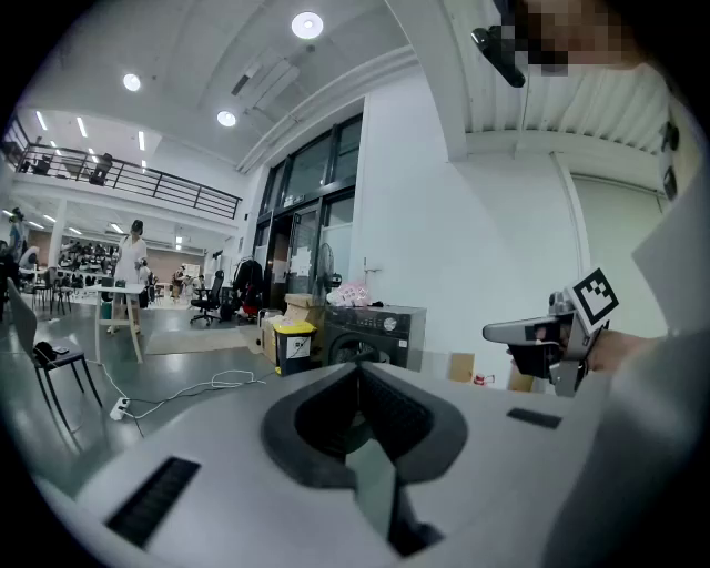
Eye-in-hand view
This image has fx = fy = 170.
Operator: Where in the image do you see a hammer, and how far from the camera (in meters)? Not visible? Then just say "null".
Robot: null
Operator: Please compute the straight-line distance between the yellow-lidded bin at column 294, row 346 and point column 393, row 160. Not visible? Then just say "null".
Robot: The segment joining the yellow-lidded bin at column 294, row 346 and point column 393, row 160 has a length of 2.4m.
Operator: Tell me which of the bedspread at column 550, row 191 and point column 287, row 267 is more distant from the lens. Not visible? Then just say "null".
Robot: null
Operator: distance from point column 324, row 354 to point column 399, row 139?
Robot: Taking depth into account, point column 324, row 354 and point column 399, row 139 are 2.6m apart.
